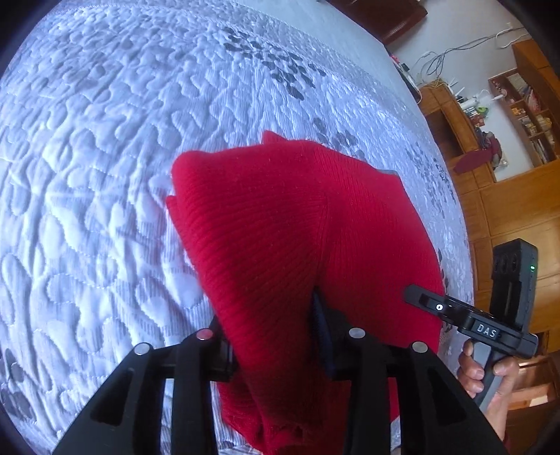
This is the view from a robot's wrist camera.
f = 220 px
Give an estimate of the distance between the point at (399, 145) and the point at (305, 375). Answer in mm. Number only.
Answer: 410
When you look at this picture and think about how far things are from the camera, which would you say is nearer, the point at (371, 321) or the point at (399, 145)?
Answer: point at (371, 321)
How do the point at (331, 398) and the point at (377, 194) compare, which is closer to the camera?
Answer: point at (331, 398)
Can you estimate how far the point at (331, 398) is from the point at (191, 142)? Answer in mm. Number only.
Answer: 197
Need to know the nearer one: the point at (191, 142) or the point at (305, 375).
Answer: point at (305, 375)
If you stretched a string from the point at (203, 86) straight to the point at (371, 321), how long would it be? Answer in mm. Number only.
Answer: 252
How far from the camera would you say the point at (203, 86) is? Answer in mm. Number only.
Answer: 161
